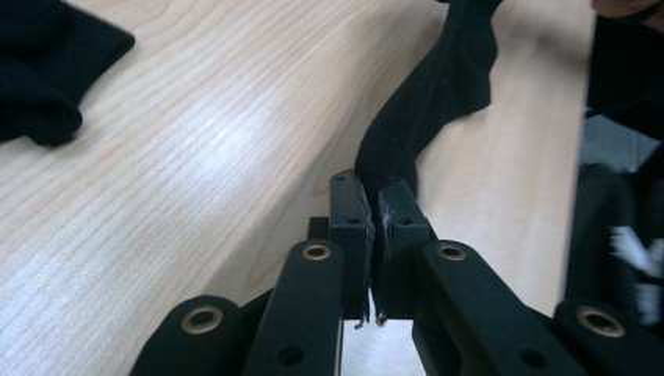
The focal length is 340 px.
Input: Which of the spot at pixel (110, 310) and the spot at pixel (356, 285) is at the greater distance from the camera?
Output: spot at pixel (110, 310)
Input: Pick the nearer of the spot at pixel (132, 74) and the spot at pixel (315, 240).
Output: spot at pixel (315, 240)
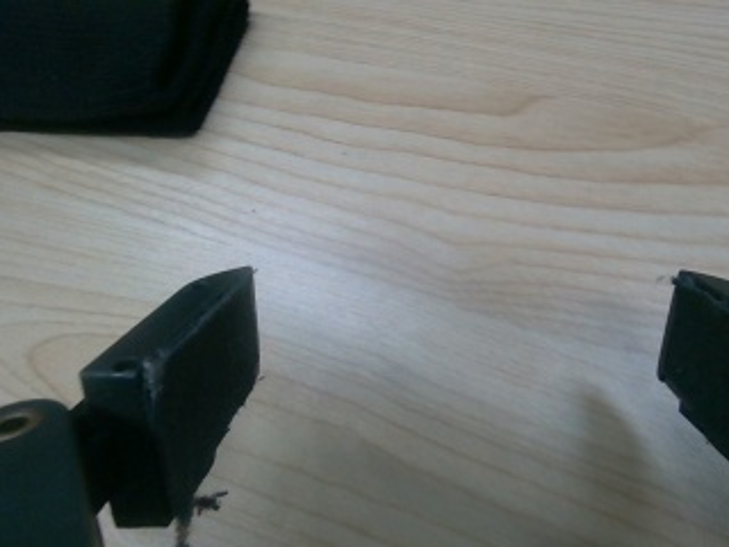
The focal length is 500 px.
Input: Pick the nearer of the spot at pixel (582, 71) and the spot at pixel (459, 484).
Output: spot at pixel (459, 484)
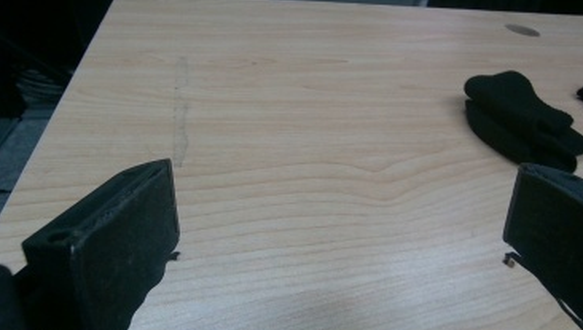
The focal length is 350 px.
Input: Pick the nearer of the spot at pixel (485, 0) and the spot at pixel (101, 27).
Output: spot at pixel (101, 27)
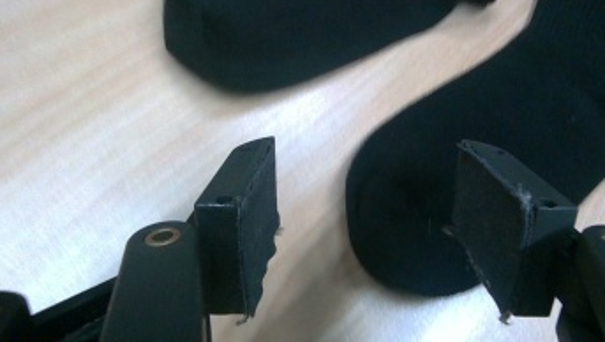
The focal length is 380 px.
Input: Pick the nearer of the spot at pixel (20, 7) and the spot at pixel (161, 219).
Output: spot at pixel (161, 219)
